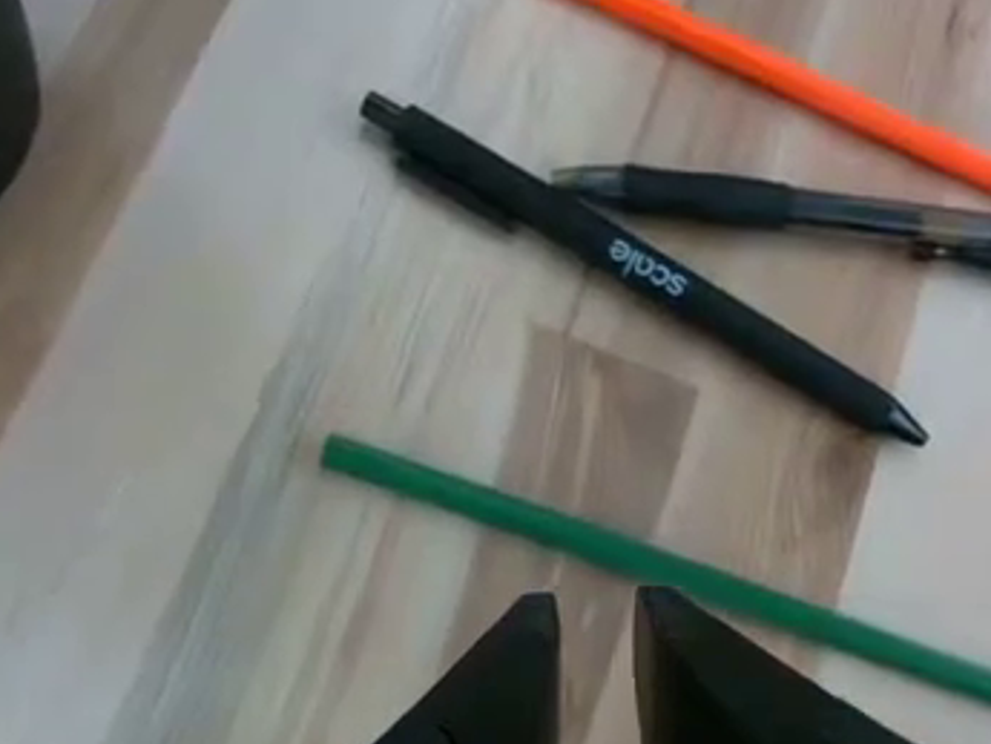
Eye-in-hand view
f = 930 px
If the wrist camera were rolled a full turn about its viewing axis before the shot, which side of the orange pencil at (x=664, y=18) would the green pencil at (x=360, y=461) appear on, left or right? left
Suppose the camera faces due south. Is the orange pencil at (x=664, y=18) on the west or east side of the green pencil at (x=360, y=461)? west
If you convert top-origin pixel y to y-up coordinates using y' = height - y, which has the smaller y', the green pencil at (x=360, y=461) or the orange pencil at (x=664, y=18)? the green pencil
